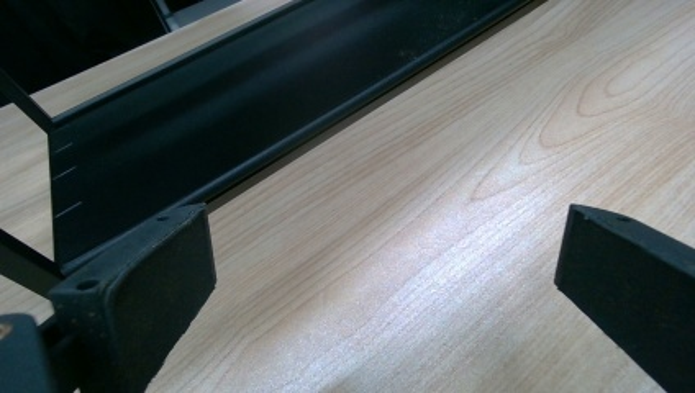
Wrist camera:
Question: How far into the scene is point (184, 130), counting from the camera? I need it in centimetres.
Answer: 31.5

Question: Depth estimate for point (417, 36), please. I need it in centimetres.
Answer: 34.1

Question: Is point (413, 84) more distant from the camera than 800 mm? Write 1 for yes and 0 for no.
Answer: 0

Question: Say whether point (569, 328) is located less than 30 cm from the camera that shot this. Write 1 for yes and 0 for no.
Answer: 1

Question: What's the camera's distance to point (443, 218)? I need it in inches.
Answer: 8.2

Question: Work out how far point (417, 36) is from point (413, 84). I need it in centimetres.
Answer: 6.1

